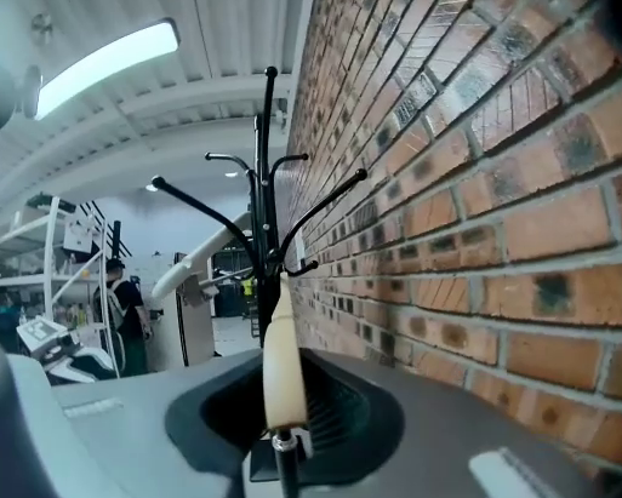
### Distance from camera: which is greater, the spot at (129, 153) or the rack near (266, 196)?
That would be the spot at (129, 153).

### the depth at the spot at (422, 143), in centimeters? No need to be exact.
That's 25 cm.

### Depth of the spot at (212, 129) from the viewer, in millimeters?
Approximately 1417 mm.

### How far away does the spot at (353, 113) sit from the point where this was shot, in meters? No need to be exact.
The spot at (353, 113) sits about 0.42 m away.

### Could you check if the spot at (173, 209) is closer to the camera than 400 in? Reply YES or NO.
YES

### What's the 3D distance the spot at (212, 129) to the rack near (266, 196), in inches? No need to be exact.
approx 67 in

